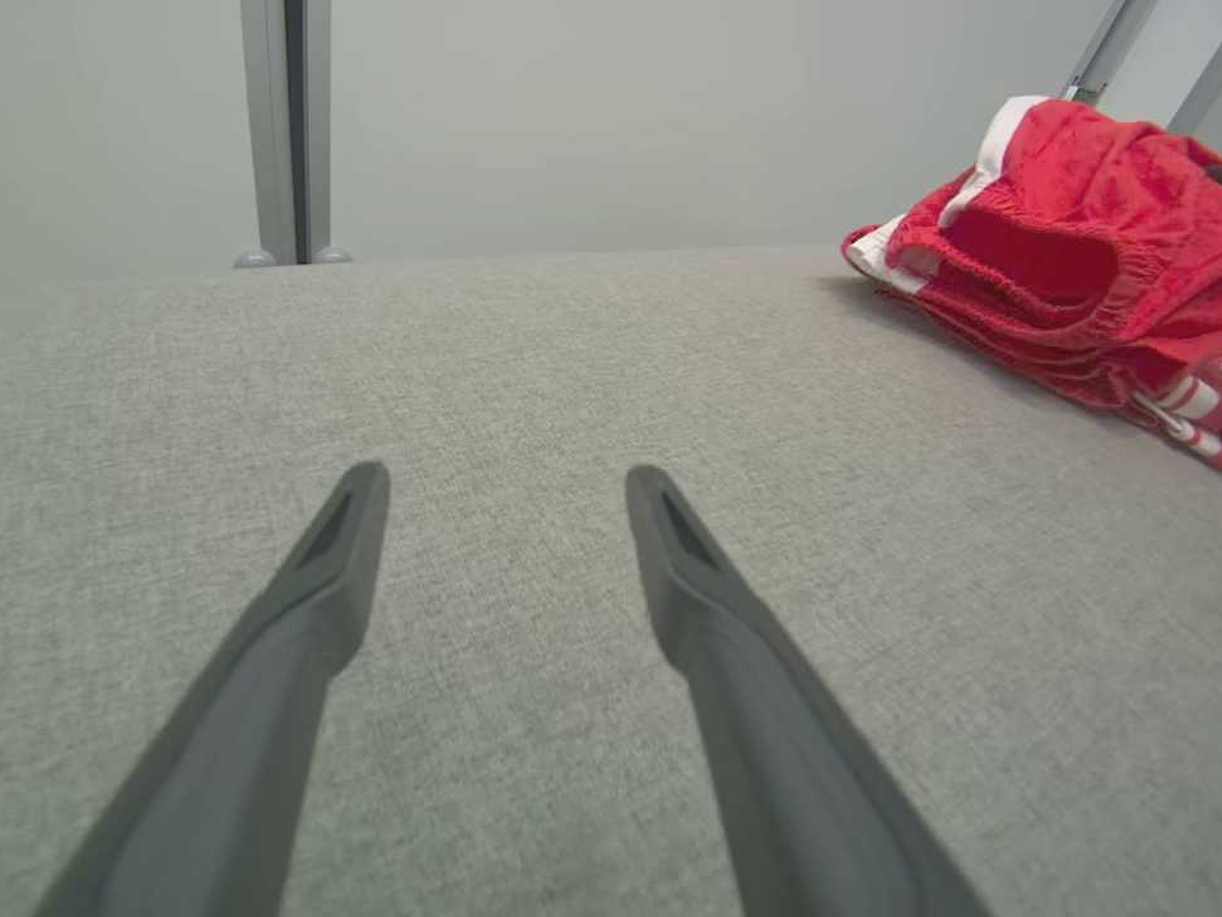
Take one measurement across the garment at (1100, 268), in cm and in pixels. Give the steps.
Real size ≈ 13.2 cm
Edges: (1043, 383), (1168, 134)
Apparent size = sqrt((1168 - 1043)^2 + (383 - 134)^2) = 279 px
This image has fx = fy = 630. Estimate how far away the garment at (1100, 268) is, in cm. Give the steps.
Depth = focal length * real size / apparent size = 630 * 13.2 / 279 = 29.8 cm
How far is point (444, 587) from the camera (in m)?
0.155
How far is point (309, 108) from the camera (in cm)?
53.3
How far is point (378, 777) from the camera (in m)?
0.119
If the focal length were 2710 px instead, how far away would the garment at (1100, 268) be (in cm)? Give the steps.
Depth = focal length * real size / apparent size = 2710 * 13.2 / 279 = 128.2 cm
